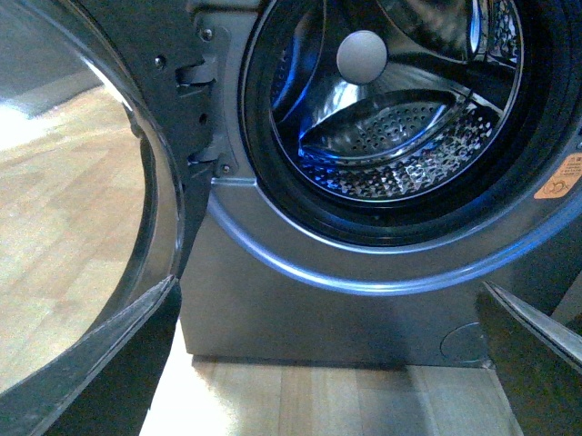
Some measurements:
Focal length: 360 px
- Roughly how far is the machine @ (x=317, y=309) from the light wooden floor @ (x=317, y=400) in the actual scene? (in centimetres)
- Approximately 17.0 cm.
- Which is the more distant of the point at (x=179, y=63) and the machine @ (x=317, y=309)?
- The machine @ (x=317, y=309).
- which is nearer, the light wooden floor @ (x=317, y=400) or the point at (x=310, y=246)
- The point at (x=310, y=246).
